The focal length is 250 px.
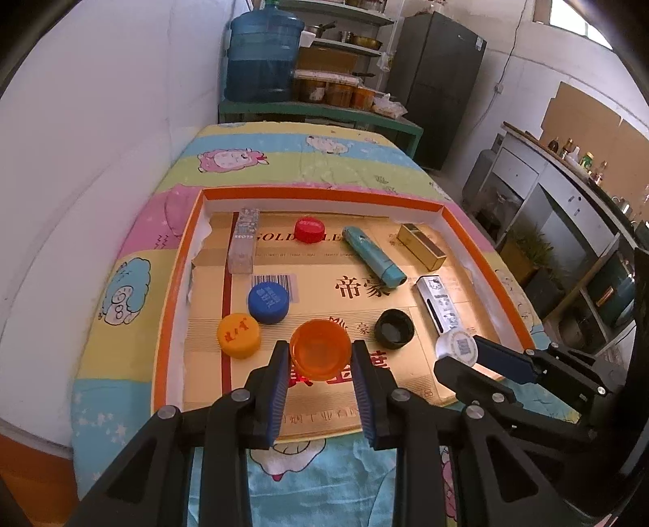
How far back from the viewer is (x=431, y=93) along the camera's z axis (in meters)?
1.383

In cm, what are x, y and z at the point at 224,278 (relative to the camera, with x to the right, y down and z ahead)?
(-7.8, -0.4, 19.1)

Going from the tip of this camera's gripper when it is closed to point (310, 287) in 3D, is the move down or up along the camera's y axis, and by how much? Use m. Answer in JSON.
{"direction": "up", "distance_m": 0.031}

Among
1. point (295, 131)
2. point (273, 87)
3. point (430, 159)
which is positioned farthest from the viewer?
point (430, 159)

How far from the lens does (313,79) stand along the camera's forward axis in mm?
710

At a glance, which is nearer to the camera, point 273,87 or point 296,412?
point 296,412

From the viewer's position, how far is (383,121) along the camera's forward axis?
814 millimetres

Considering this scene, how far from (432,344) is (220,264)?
0.191 m

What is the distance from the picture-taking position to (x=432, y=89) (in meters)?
1.356

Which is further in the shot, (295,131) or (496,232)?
(496,232)

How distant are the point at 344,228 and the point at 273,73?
0.833 meters

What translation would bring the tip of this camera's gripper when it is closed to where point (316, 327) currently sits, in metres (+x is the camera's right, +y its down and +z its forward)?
(-0.002, -0.012, -0.005)

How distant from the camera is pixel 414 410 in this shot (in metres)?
0.069

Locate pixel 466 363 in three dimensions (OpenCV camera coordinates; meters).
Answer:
(0.091, 0.050, 0.132)

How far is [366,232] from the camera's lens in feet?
0.888

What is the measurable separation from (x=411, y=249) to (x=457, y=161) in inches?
88.54

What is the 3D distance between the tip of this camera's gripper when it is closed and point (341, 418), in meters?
0.055

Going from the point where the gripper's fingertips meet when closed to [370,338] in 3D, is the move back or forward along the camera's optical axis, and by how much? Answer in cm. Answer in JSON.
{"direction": "forward", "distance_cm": 5.4}

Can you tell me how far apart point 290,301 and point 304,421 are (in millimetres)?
90

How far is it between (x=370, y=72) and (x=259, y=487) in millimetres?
2351

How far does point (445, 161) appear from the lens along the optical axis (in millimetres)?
1980

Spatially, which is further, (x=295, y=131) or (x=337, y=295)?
(x=295, y=131)

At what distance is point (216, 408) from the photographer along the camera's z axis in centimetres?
7.0

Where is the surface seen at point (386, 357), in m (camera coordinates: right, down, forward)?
(0.049, 0.056, 0.176)

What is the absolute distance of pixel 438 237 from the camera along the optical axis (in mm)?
294

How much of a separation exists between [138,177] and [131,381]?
0.258m

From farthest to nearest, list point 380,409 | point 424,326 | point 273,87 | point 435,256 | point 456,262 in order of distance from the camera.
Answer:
point 273,87 > point 456,262 > point 435,256 > point 424,326 > point 380,409
